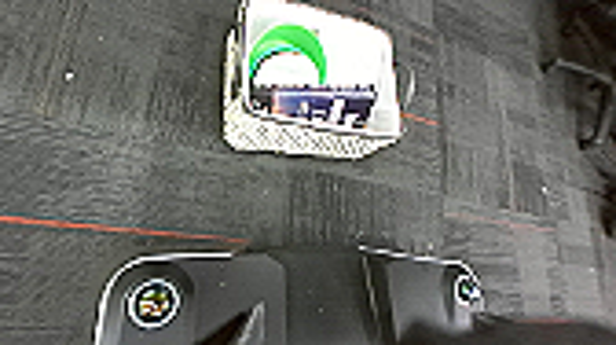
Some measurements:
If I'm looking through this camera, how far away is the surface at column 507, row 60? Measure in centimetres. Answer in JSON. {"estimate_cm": 140.9}
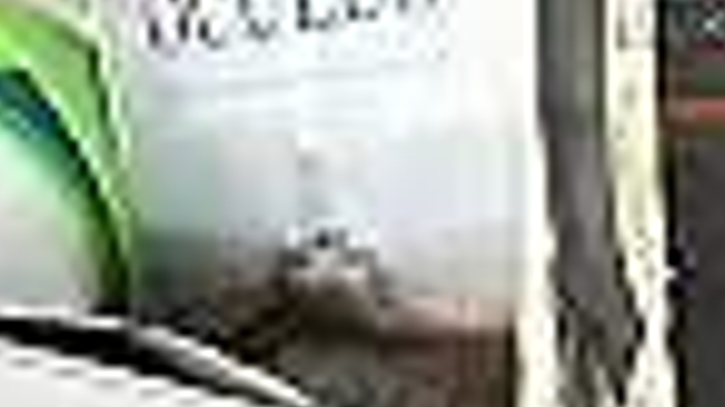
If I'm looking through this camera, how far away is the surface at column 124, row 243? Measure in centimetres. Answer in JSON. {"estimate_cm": 34.5}
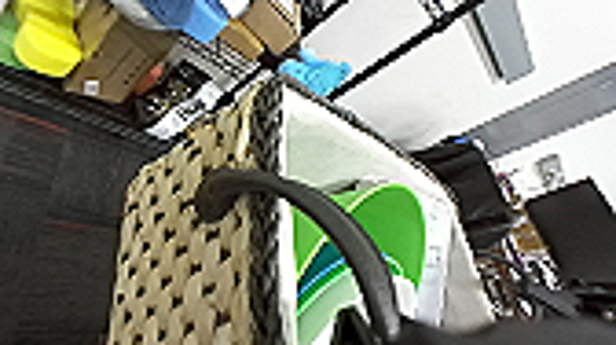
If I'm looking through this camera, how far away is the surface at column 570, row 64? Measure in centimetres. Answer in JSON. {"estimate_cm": 149.1}
